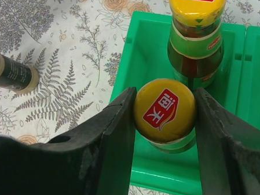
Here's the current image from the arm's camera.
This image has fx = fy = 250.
* **the green bin at <243, 36> left-right relation to gripper:** right
